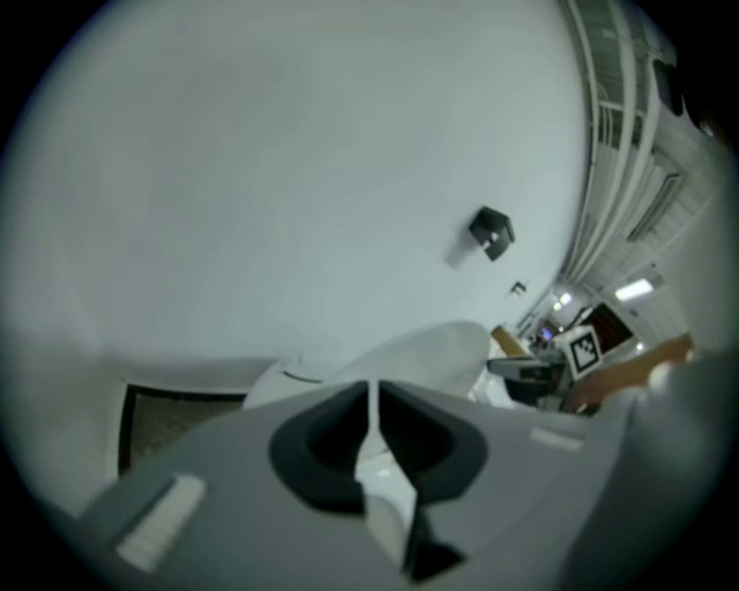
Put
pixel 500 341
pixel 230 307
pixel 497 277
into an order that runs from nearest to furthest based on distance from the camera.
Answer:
pixel 230 307 → pixel 497 277 → pixel 500 341

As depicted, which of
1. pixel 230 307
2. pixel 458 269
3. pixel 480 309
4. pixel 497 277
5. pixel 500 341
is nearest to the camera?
pixel 230 307

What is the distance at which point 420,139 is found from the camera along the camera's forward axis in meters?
0.29

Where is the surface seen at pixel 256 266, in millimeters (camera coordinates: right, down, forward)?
(-237, -61, 328)

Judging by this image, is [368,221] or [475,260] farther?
[475,260]

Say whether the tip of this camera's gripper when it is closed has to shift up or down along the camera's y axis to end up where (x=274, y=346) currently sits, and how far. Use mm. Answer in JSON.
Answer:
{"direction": "down", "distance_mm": 111}

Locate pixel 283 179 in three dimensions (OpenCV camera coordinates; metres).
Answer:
(-0.149, -0.200, 0.252)

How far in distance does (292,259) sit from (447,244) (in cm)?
46.4

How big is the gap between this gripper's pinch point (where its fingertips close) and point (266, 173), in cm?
33.8

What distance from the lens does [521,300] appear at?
170.4cm

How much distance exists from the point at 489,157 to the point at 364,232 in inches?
17.49

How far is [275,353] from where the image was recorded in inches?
20.37

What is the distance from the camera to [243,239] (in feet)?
0.93

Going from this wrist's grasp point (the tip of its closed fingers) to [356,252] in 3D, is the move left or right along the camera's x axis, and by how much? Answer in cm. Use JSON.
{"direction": "left", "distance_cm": 4.0}

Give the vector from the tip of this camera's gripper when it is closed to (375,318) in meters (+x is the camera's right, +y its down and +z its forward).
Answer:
(0.015, 0.030, 0.507)

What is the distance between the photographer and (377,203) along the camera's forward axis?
0.35 metres

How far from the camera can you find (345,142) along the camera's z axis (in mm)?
251

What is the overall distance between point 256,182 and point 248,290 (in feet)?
0.76

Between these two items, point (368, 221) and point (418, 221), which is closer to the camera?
point (368, 221)

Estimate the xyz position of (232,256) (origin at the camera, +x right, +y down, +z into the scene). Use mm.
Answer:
(-272, -76, 291)

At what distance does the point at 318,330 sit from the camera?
1.751ft

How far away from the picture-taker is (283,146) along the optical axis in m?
0.22

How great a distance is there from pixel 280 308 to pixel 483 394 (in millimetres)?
1068

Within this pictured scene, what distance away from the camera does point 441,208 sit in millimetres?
428

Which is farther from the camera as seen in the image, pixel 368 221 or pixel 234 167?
pixel 368 221

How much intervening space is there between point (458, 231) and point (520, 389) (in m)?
0.47

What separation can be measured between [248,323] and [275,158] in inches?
15.30
